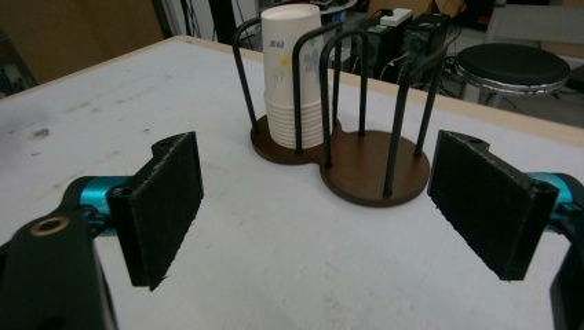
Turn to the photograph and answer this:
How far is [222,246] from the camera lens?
24.7cm

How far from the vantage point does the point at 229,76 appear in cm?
50.3

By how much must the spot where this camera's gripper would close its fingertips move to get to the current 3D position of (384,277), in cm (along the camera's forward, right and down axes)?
(10.1, 5.8, 7.2)

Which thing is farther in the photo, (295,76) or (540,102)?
(540,102)

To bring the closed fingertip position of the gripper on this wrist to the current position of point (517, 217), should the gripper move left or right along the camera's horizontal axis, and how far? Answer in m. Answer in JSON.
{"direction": "right", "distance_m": 0.046}

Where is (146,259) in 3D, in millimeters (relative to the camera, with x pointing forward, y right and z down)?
(72, -35, 23)

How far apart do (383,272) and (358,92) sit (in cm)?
27.5

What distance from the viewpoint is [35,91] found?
0.528 meters

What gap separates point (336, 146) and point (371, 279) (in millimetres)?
146

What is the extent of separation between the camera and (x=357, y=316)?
195 millimetres

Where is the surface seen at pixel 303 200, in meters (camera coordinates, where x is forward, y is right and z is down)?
(0.278, 0.012, 0.032)

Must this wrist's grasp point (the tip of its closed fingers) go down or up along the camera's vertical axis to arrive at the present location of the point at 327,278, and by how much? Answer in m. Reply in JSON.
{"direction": "down", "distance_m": 0.074}

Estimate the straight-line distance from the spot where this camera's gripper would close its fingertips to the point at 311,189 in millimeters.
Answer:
176

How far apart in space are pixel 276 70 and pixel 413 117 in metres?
0.189

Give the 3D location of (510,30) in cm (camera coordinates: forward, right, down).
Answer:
(128.7, 95.3, -58.7)

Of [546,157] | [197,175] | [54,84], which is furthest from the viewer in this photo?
[54,84]

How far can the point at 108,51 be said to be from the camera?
5.668 ft

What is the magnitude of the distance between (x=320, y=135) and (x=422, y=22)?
1423 mm

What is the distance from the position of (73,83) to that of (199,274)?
1.667 ft

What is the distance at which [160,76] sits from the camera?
1.737ft

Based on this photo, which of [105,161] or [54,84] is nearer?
[105,161]

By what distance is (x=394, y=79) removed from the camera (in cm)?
167.5

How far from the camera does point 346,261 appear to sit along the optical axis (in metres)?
0.226

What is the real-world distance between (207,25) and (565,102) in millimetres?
1849

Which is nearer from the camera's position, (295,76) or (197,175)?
(197,175)

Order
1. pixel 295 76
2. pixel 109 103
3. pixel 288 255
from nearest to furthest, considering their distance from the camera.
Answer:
pixel 288 255 → pixel 295 76 → pixel 109 103

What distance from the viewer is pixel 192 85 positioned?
0.489m
